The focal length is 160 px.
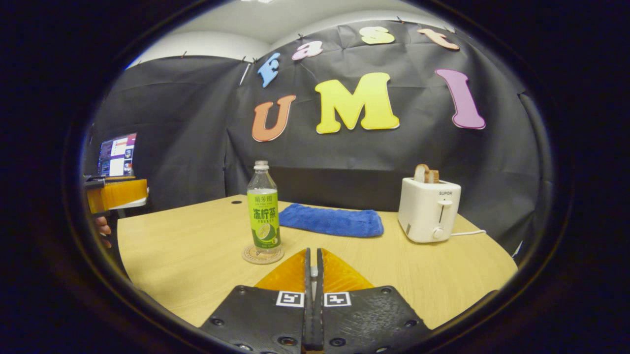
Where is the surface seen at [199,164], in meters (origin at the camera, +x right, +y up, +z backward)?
(-0.794, 0.124, -0.838)

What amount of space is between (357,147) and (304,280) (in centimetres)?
58.1

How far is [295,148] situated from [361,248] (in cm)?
58.6

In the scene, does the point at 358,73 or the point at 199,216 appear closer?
the point at 199,216

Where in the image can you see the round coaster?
(262,255)

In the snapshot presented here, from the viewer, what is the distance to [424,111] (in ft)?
1.410

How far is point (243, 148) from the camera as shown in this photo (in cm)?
92.3

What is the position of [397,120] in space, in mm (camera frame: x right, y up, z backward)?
(305, 263, -500)

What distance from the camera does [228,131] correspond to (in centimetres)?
99.4

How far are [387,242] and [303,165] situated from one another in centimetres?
51.1

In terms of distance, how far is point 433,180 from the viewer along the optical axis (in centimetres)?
34.3

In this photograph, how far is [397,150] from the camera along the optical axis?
51.4 cm

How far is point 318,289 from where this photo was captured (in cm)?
7.7

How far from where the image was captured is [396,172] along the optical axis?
52.4 cm

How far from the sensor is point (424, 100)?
41.7 cm

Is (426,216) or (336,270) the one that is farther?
(426,216)

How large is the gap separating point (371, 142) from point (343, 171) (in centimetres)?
17.3

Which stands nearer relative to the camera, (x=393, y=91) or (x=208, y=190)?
(x=393, y=91)
